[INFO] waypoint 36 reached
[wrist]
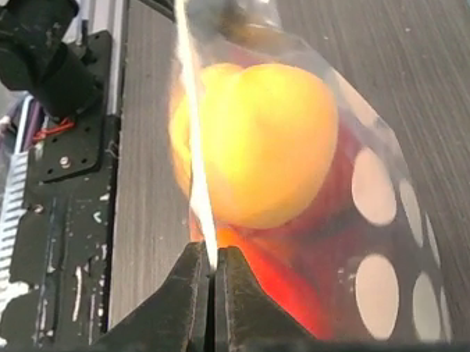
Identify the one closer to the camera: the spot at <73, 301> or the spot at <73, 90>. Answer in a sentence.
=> The spot at <73, 301> is nearer the lens.
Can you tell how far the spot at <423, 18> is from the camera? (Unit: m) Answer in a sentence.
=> I'd estimate 0.486 meters.
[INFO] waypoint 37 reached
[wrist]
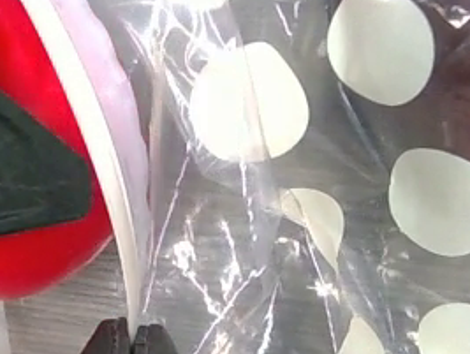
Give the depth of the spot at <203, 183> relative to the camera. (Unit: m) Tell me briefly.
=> Depth: 0.209 meters.
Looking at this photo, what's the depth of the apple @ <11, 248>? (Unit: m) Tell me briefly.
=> 0.156 meters.
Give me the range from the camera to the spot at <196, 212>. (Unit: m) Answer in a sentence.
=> Its depth is about 0.210 meters.
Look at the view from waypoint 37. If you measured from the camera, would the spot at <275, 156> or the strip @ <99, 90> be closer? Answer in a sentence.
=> The strip @ <99, 90> is closest.
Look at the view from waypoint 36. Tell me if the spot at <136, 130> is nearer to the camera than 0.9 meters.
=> Yes.
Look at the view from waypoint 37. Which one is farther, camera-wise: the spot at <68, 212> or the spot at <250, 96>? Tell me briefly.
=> the spot at <250, 96>
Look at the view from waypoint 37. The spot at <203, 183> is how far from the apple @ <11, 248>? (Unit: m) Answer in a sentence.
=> It comes to 0.070 meters.
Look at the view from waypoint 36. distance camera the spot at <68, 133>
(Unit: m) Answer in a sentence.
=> It's 0.561 meters away.
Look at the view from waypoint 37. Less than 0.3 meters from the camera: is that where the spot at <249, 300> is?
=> Yes.
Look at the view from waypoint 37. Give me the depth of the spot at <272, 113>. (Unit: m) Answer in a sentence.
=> The camera is 0.208 meters from the spot at <272, 113>.
